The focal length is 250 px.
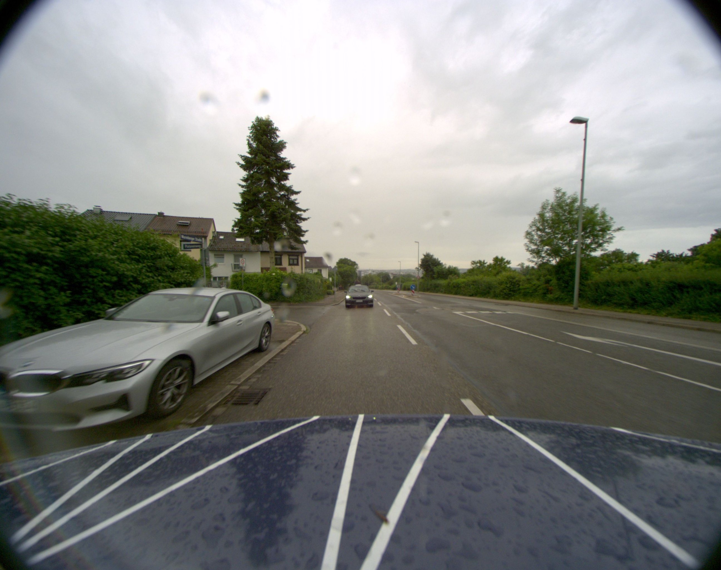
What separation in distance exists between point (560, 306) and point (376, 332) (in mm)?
15455

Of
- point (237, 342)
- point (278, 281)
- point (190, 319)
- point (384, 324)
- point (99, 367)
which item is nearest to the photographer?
point (99, 367)

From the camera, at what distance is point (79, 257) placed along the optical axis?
6.55 meters

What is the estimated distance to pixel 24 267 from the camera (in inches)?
200

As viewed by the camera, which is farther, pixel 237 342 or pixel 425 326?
pixel 425 326

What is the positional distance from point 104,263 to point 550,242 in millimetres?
20570

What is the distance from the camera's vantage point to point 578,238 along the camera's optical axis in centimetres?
1554

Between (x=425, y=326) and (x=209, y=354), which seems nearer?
(x=209, y=354)

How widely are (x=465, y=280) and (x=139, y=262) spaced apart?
3166cm

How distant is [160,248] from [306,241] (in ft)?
59.2

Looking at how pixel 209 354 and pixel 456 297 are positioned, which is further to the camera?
pixel 456 297

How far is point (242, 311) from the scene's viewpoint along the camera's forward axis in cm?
576

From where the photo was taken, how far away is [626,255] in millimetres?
60652

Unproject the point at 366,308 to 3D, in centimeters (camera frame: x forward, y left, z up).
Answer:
(1689, -30, -137)

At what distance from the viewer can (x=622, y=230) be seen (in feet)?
48.1

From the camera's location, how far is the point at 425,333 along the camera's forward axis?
325 inches

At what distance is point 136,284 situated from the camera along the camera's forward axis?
25.0ft

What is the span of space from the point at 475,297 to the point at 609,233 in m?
13.0

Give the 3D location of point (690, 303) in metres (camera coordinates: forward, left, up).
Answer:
(10.47, -13.58, -0.65)

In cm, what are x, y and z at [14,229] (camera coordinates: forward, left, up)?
(531, 729, 121)

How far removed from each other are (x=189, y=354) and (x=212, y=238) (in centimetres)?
3602

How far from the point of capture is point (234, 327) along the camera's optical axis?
450cm

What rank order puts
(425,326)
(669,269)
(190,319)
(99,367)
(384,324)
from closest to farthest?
(99,367) < (190,319) < (425,326) < (384,324) < (669,269)
